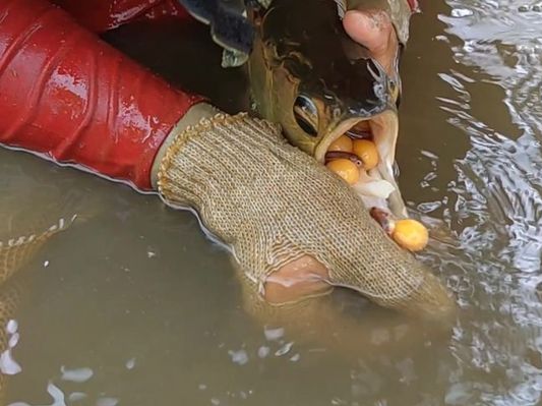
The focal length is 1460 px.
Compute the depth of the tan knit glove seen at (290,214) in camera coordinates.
79.9 cm

